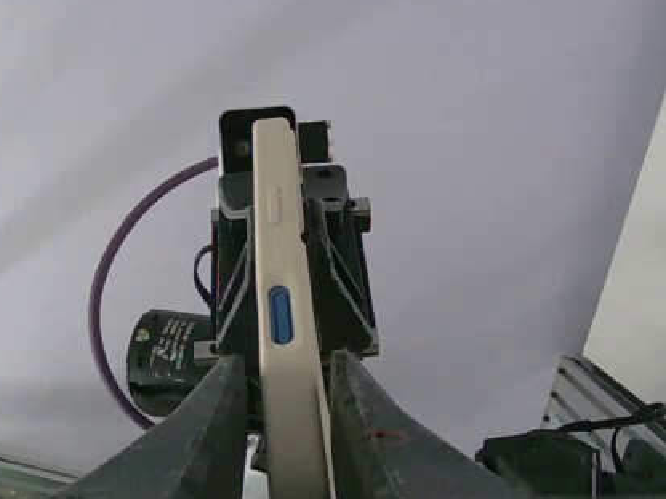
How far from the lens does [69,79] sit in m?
0.792

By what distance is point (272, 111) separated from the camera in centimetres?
37.2

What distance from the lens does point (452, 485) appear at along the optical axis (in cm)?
7.7

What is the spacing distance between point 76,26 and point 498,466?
65.3cm

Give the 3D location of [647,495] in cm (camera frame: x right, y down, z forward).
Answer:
(23.1, 18.1, 51.1)

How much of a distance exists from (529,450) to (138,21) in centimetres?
61.3

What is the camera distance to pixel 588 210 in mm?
793

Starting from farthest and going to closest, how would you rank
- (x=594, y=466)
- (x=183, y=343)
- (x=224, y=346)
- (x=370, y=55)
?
(x=370, y=55), (x=594, y=466), (x=183, y=343), (x=224, y=346)

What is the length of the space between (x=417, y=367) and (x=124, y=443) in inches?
14.52

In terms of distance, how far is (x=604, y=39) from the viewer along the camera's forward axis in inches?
30.46

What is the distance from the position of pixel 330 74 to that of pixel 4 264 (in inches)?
17.64

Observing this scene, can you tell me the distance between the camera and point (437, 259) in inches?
31.69

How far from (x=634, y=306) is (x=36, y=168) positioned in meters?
0.668

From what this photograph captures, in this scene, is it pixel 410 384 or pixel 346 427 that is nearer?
pixel 346 427

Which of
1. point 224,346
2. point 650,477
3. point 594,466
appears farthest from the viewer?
point 650,477

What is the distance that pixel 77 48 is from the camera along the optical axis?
78.9 centimetres

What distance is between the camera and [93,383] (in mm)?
819

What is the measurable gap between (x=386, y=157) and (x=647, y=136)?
0.940 ft

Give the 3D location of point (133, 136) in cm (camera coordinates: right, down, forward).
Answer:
(-23.2, -13.0, 79.6)

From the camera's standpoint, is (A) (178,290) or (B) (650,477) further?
(A) (178,290)

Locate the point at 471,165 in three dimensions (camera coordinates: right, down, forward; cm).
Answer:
(15.5, -9.4, 79.4)

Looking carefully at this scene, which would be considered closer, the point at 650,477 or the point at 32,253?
the point at 650,477

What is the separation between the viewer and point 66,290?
2.660 ft
